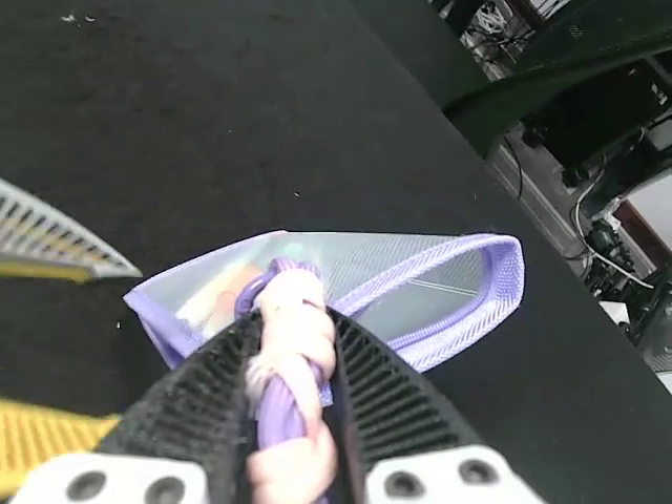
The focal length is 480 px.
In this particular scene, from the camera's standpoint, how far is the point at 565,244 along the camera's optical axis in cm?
161.4

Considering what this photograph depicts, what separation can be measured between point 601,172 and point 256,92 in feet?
5.270

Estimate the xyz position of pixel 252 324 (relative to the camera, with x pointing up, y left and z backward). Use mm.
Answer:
(-20, 20, -122)

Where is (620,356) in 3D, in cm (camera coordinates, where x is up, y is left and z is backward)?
(-10.2, -26.8, -44.2)

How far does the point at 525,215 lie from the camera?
474 mm

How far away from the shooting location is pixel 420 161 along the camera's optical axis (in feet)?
1.485

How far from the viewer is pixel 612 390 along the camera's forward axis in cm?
42.3

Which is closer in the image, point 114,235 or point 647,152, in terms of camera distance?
point 114,235

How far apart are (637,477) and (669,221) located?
1.632m

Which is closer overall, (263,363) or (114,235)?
(263,363)

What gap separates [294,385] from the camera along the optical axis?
0.102m

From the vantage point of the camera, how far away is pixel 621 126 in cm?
135.0

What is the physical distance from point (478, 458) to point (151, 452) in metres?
0.055

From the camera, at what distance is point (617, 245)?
1.630 m

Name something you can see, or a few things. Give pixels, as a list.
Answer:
- pouch (419, 290)

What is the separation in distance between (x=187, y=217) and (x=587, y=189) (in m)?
1.681

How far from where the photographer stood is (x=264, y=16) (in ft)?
1.496

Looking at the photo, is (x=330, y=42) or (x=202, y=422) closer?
(x=202, y=422)
